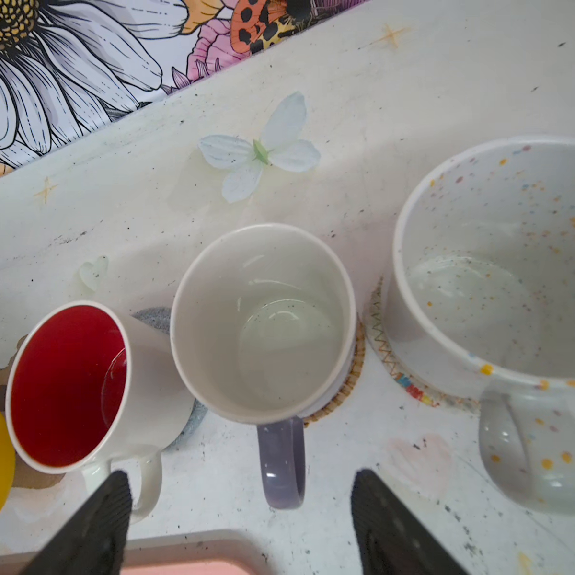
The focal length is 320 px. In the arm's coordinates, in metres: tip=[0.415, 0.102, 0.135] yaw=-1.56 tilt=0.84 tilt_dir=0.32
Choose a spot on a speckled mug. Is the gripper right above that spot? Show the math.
Speckled mug: at (536, 258)
Going straight down, the gripper lands at: (278, 464)
Error right in the image ≈ 0.128 m
Error up in the image ≈ 0.093 m
Image right, in the arm's axes = (cos(yaw), sin(yaw)) = (cos(-1.56), sin(-1.56)) = (0.011, -1.000)
Image up, in the arm's axes = (-sin(yaw), cos(yaw)) = (1.000, 0.011)
Move = error right × image right + error up × image up = 0.128 × (0.011, -1.000) + 0.093 × (1.000, 0.011) = (0.094, -0.127) m
New position = tip + move = (0.415, 0.102) + (0.094, -0.127) = (0.509, -0.025) m
Distance to move = √(0.094² + (-0.127)²) = 0.158 m
Lined up (within 0.02 m)? 0.158 ≥ 0.02, so no
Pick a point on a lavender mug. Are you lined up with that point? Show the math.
Lavender mug: at (263, 323)
Going straight down, the gripper lands at: (278, 464)
Error right in the image ≈ -0.023 m
Error up in the image ≈ 0.076 m
Image right, in the arm's axes = (cos(yaw), sin(yaw)) = (cos(-1.56), sin(-1.56)) = (0.011, -1.000)
Image up, in the arm's axes = (-sin(yaw), cos(yaw)) = (1.000, 0.011)
Move = error right × image right + error up × image up = -0.023 × (0.011, -1.000) + 0.076 × (1.000, 0.011) = (0.076, 0.024) m
New position = tip + move = (0.415, 0.102) + (0.076, 0.024) = (0.491, 0.126) m
Distance to move = √(0.076² + 0.024²) = 0.080 m
Lined up (within 0.02 m)? 0.080 ≥ 0.02, so no
